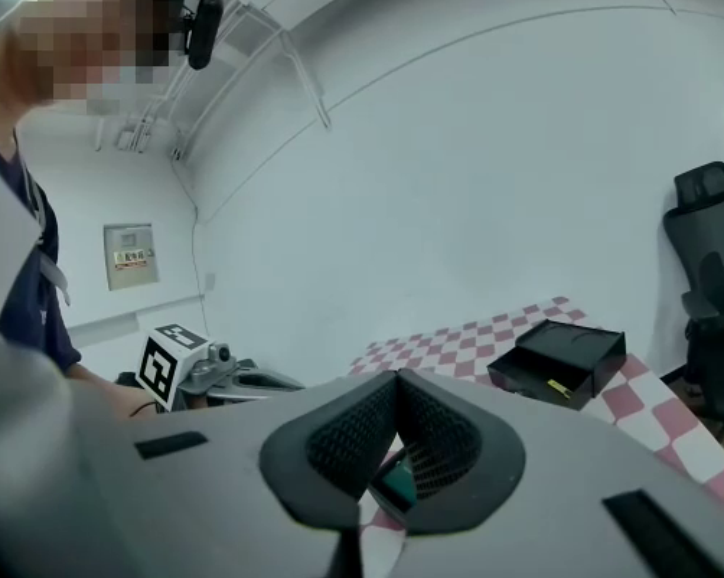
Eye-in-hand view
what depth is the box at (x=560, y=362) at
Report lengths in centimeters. In camera coordinates, the box at (x=560, y=362) has a depth of 34.0 cm.
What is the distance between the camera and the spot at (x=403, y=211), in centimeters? The estimated depth of the spot at (x=403, y=211) from the camera is 97.6 cm.
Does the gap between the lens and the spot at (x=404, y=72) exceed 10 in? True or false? True.
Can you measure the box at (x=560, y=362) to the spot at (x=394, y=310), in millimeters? The real-world distance between the box at (x=560, y=362) and the spot at (x=394, y=310) is approximately 817 mm.
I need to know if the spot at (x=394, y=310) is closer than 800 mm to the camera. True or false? False.
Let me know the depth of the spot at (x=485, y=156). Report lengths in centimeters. From the viewpoint of this photo, the spot at (x=485, y=156) is 73.4 cm away.
